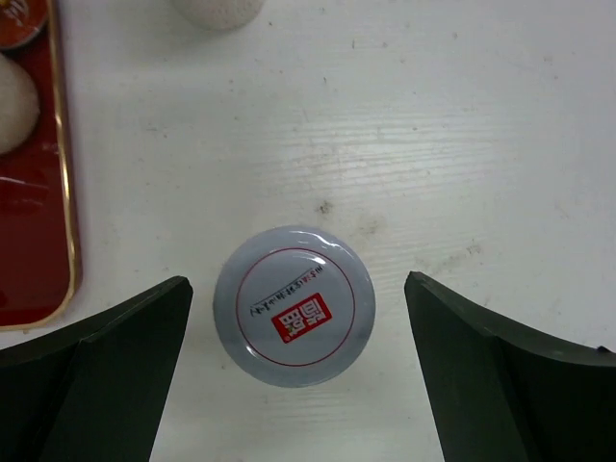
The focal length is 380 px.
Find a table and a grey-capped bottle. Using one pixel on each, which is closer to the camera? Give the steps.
Table: at (462, 115), depth: about 23.6 cm
Grey-capped bottle: at (294, 306), depth: about 14.1 cm
Comparison: 14.1 < 23.6
Answer: grey-capped bottle
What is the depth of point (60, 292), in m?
0.228
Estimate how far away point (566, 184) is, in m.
0.237
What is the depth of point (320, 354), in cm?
14.2
